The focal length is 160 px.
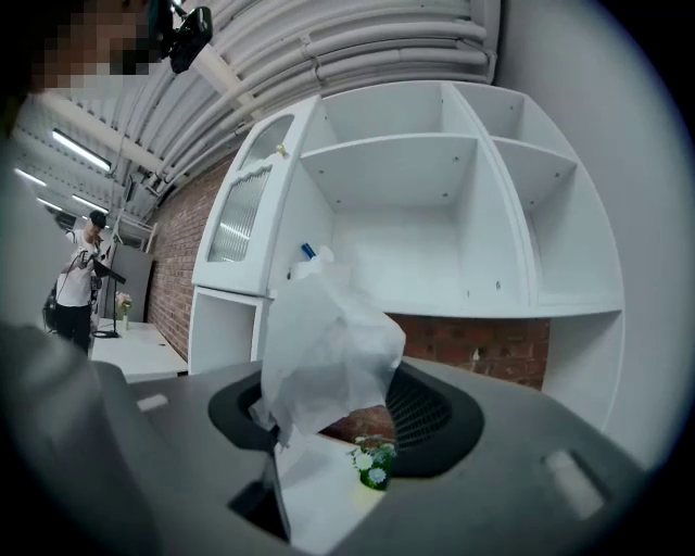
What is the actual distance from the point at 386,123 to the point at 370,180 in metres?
0.300

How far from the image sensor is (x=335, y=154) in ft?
1.031

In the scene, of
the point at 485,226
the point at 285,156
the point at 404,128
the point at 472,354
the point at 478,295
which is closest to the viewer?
the point at 485,226

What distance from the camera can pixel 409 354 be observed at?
44.3 cm

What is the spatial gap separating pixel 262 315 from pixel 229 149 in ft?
6.422

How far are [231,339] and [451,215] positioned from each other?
0.781 meters

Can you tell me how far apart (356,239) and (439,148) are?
326 mm

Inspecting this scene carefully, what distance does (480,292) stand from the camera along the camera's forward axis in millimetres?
266

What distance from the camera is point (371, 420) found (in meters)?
0.423

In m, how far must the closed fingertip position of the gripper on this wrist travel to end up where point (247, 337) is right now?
0.551

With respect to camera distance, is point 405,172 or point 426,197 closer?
point 405,172

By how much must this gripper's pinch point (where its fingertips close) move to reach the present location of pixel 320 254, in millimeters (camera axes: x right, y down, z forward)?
(-37, -88, 184)

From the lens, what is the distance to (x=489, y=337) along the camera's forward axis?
1.248 feet

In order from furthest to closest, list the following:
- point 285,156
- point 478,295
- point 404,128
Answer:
point 404,128, point 285,156, point 478,295

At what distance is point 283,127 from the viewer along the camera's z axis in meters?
0.400

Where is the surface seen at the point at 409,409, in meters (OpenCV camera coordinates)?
(0.035, 0.075, 0.072)

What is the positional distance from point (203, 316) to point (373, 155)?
59.0 cm

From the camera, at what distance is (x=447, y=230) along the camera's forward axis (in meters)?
0.418

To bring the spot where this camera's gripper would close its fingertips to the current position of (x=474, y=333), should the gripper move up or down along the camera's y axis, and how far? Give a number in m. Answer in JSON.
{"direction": "down", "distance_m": 0.125}

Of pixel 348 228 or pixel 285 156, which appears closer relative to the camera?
pixel 285 156

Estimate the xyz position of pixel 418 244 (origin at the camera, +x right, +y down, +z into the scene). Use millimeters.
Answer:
(208, -83, 438)

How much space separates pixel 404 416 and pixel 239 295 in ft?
1.058

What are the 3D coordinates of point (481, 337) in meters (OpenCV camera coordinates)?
(0.407, 0.189, 0.389)

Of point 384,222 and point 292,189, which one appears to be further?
point 384,222

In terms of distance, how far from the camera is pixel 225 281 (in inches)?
11.53

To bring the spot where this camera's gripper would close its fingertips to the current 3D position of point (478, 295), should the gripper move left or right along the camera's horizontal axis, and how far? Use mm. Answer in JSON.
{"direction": "right", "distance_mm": 272}

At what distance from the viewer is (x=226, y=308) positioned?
0.436 metres
